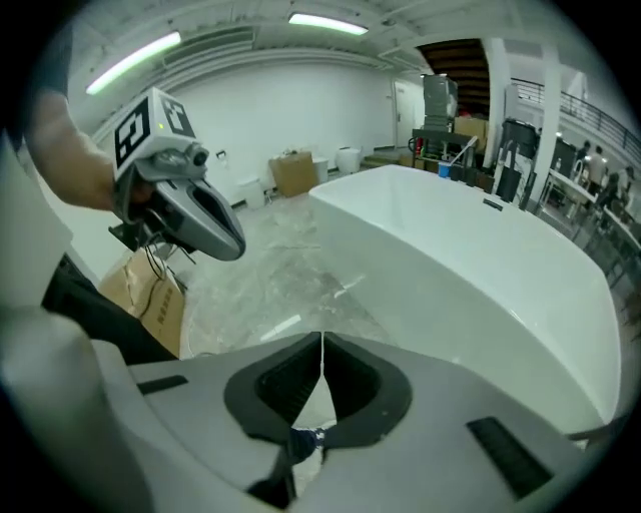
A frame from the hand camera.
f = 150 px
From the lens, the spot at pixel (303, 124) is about two hundred forty-five centimetres away.
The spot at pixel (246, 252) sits one hundred forty-six centimetres from the camera.
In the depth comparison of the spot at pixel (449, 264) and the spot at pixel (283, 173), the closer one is the spot at pixel (449, 264).
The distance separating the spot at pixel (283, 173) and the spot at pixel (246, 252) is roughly one hundred forty-seven centimetres.
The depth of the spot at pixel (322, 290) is ninety-eight centimetres.
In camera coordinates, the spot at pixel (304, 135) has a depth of two hundred sixty centimetres.
